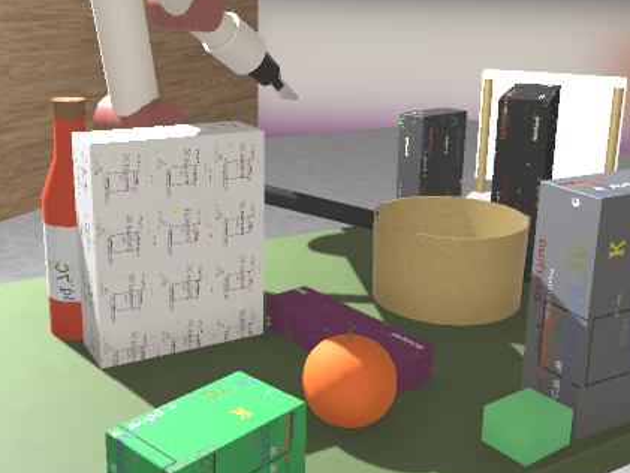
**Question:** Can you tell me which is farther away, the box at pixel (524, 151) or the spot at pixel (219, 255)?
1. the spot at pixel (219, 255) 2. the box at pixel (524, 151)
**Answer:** 2.

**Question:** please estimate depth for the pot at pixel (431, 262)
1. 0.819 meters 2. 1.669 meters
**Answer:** 1.

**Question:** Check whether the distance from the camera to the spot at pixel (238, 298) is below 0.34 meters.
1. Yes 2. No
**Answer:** 2.

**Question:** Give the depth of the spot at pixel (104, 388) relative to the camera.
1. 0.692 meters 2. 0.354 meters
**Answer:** 1.

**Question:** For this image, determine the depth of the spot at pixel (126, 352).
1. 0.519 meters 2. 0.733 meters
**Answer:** 2.

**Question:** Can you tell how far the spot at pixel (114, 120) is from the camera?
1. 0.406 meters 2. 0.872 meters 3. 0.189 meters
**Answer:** 2.

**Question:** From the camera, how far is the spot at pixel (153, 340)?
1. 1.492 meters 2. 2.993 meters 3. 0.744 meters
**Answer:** 3.

